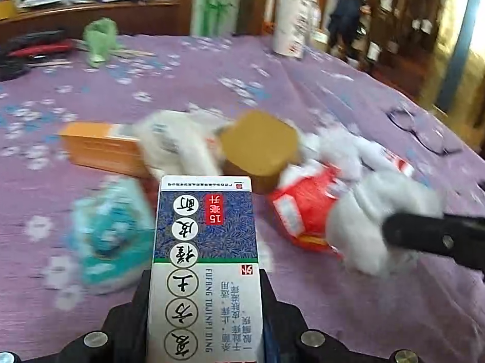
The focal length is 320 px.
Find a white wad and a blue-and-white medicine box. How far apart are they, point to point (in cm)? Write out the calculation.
White wad: at (376, 215), depth ~ 14.6 cm
Blue-and-white medicine box: at (206, 282), depth ~ 9.5 cm
Gap across the image ~ 9.0 cm
Depth gap = 14.6 - 9.5 = 5.1 cm
Distance = sqrt(gap across the image**2 + depth gap**2) = sqrt(9.0**2 + 5.1**2) = 10.3 cm
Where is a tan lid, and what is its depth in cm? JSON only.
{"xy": [260, 148], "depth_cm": 26.6}
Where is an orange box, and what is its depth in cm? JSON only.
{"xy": [98, 150], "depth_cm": 26.4}
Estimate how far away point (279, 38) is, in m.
0.664
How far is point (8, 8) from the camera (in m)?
0.639
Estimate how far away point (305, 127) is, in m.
0.398
